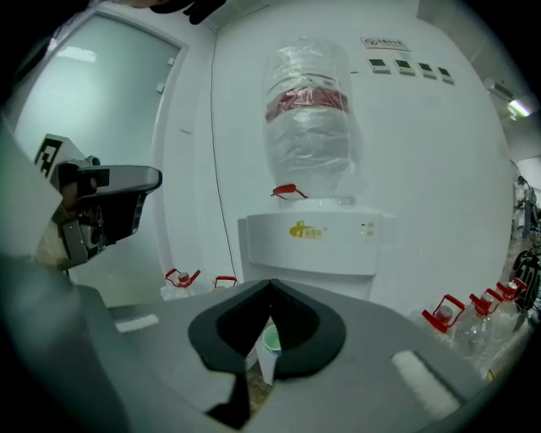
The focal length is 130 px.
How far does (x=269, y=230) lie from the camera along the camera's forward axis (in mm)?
249

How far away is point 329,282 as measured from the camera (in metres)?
0.225

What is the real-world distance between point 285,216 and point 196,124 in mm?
999

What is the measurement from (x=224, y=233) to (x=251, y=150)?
0.471m

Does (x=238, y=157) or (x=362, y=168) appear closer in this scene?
(x=362, y=168)

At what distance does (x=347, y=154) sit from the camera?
22.5 cm

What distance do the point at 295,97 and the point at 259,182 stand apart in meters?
0.377

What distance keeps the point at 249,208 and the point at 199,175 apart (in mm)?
463

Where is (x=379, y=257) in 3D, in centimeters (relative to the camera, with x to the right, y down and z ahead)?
(18.3, 7.0, 17.1)

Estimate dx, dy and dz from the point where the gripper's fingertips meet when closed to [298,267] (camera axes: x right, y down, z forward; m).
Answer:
(0.060, 0.044, 0.120)

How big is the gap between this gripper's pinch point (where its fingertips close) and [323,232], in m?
0.139

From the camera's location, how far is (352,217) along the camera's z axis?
0.181m

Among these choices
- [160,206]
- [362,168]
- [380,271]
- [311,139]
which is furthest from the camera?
[160,206]

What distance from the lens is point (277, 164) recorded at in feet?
0.966

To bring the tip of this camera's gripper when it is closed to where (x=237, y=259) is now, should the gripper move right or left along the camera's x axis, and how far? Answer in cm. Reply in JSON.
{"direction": "left", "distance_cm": 18.0}

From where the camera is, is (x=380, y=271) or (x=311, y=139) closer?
(x=380, y=271)

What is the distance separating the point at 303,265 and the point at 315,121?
282 mm

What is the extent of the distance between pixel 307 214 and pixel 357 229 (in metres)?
0.085

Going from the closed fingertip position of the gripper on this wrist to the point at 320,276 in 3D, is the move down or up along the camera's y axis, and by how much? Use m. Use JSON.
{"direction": "down", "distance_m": 0.068}

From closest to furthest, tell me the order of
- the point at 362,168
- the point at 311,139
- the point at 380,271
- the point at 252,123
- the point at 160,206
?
the point at 380,271 → the point at 311,139 → the point at 362,168 → the point at 252,123 → the point at 160,206

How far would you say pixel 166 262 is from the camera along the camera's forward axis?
0.628m

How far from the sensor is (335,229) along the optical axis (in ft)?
0.641

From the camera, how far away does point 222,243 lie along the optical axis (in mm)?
722

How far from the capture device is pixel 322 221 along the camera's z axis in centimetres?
20.2

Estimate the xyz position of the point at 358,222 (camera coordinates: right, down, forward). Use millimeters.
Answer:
(139, 11, 178)

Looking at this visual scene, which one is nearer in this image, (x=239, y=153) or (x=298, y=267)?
(x=298, y=267)

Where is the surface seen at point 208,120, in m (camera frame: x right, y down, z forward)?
(-0.405, -0.624, 0.672)
